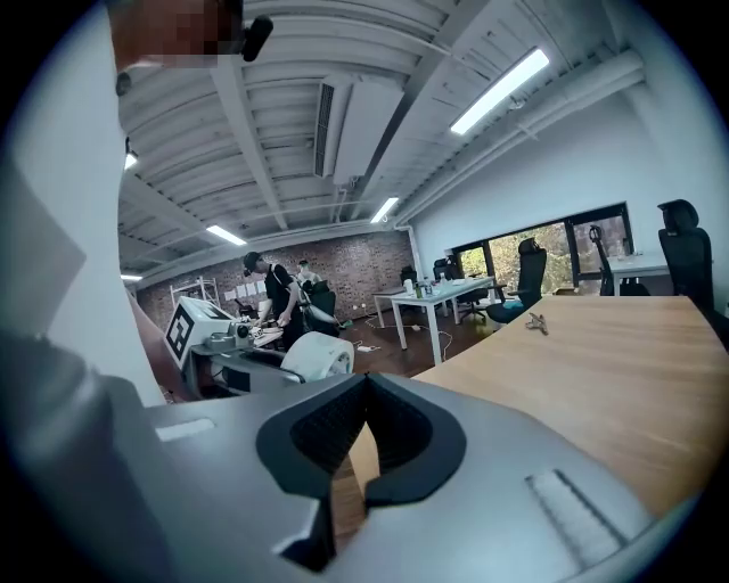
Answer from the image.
Operator: Checking: how far is pixel 347,287 from my camera right now?
Robot: roughly 13.8 ft
Operator: What is the depth value of pixel 271,211?
Robot: roughly 8.5 ft
Operator: Of the two, pixel 360,309 and pixel 410,181, which one is farther back?
Robot: pixel 360,309
Operator: Give the 3D distance separating pixel 410,181 and pixel 271,211.
Robot: roughly 8.5 ft
Operator: Work out which of pixel 432,235 and pixel 214,355 is closer to the camera.
Robot: pixel 214,355
Operator: Can you tell how far pixel 436,368 is from the camera?
Robot: roughly 1.5 ft
